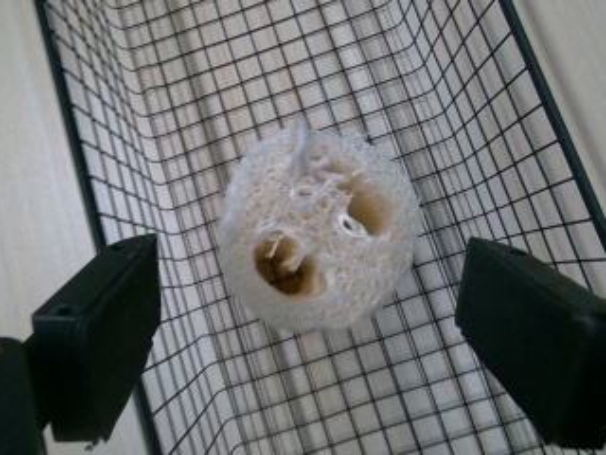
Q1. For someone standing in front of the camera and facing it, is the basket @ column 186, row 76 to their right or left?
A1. right

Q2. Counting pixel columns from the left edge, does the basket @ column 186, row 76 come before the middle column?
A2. yes

